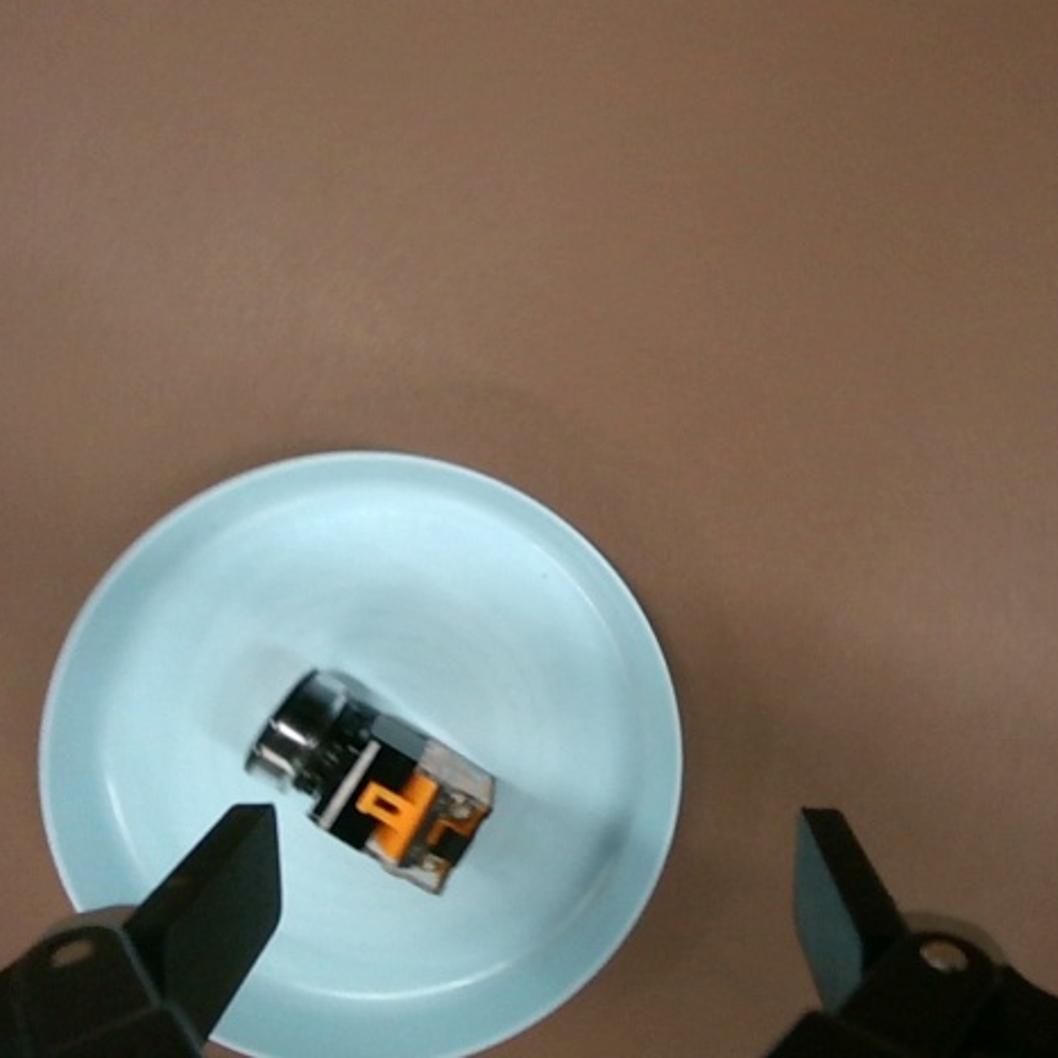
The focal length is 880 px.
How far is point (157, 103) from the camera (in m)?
0.263
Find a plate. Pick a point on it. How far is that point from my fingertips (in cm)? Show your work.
Where the fingertips would meet: pixel (536, 856), depth ≈ 16.4 cm
Plate: pixel (406, 572), depth ≈ 27.1 cm
Ahead = object depth - fingertip depth = 27.1 - 16.4 = 10.7 cm
Right of the fingertips ≈ -4.7 cm
Down from the fingertips ≈ -4.7 cm
Total distance = √(ahead² + right² + down²) = √(10.7² + (-4.7)² + (-4.7)²) = 12.6 cm
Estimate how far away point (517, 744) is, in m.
0.277
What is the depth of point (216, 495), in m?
0.255
